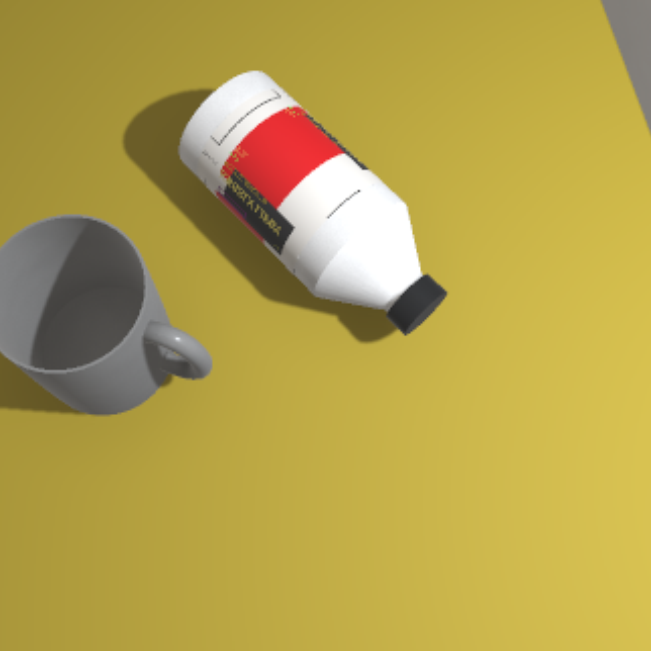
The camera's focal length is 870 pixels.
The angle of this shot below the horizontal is 73°.
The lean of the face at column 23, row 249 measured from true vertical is 0°.
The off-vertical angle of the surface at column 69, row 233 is 0°.
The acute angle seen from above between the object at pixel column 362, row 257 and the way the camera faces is 48°.
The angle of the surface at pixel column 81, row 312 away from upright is 90°.
